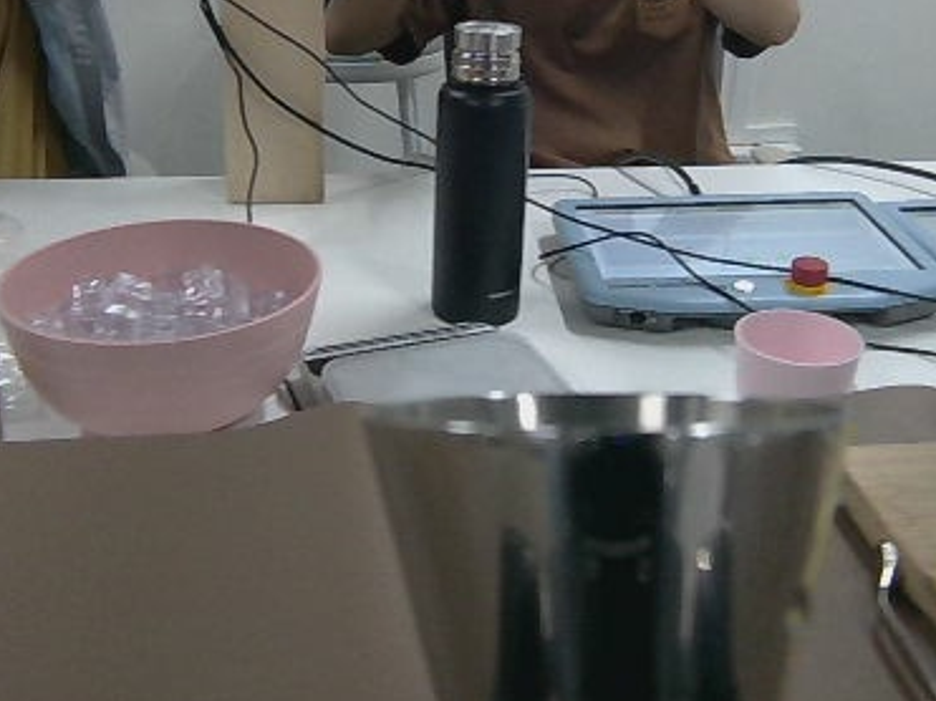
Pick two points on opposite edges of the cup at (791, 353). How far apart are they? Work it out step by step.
Real size: about 7.8 cm
Edges: (735, 353), (861, 353)
Size in pixels = 861 - 735 = 126 px
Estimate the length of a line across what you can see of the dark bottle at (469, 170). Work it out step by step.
Real size: about 6.5 cm
Edges: (437, 169), (525, 174)
Size in pixels = sqrt((525 - 437)^2 + (174 - 169)^2) = 88 px
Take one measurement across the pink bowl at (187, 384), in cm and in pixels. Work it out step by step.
Real size: about 16.9 cm
Edges: (6, 332), (309, 321)
Size in pixels = sqrt((309 - 6)^2 + (332 - 321)^2) = 303 px
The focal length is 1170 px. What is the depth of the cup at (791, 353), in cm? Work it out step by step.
Distance = focal length * real size / size in pixels = 1170 * 7.8 / 126 = 72.4 cm
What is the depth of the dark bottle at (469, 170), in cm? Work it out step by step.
Distance = focal length * real size / size in pixels = 1170 * 6.5 / 88 = 86.4 cm
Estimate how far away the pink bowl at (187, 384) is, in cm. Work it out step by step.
Distance = focal length * real size / size in pixels = 1170 * 16.9 / 303 = 65.3 cm
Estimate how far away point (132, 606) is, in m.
0.431
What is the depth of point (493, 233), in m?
0.866
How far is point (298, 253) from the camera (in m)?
0.780
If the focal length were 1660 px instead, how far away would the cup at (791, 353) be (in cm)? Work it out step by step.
Distance = focal length * real size / size in pixels = 1660 * 7.8 / 126 = 102.8 cm
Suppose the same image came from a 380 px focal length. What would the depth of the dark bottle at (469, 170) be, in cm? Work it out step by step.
Distance = focal length * real size / size in pixels = 380 * 6.5 / 88 = 28.1 cm
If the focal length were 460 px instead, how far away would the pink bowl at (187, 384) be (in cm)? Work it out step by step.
Distance = focal length * real size / size in pixels = 460 * 16.9 / 303 = 25.7 cm
